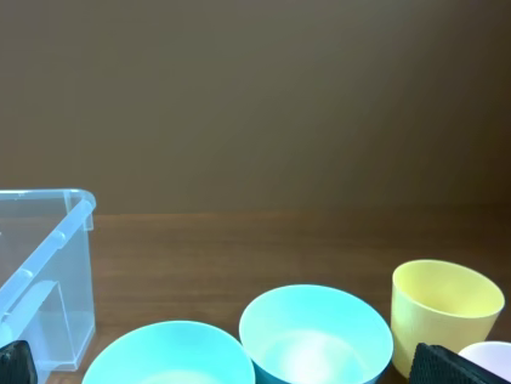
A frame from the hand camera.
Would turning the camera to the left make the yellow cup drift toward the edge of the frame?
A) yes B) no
A) yes
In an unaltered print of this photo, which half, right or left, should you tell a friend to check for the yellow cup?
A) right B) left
A) right
